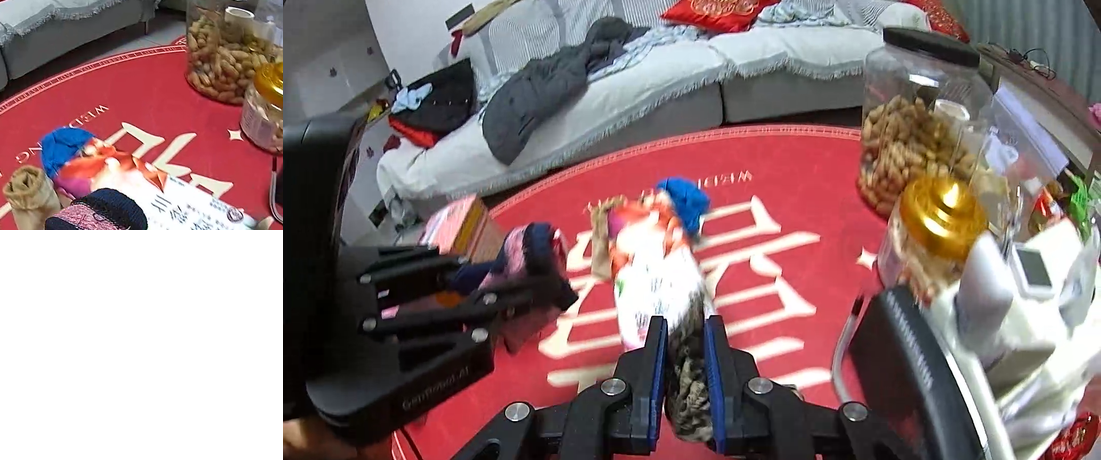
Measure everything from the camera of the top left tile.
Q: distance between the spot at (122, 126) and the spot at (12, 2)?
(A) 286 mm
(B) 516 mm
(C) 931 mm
C
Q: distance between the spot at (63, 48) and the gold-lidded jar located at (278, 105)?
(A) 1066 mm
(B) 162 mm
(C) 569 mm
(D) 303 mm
A
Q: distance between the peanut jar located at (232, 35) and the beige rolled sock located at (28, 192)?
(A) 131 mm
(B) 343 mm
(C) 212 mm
B
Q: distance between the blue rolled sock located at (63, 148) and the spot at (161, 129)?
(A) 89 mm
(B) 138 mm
B
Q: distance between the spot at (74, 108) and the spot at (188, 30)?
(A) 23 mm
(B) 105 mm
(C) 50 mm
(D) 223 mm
D
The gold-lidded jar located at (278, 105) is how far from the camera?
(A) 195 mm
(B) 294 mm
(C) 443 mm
B
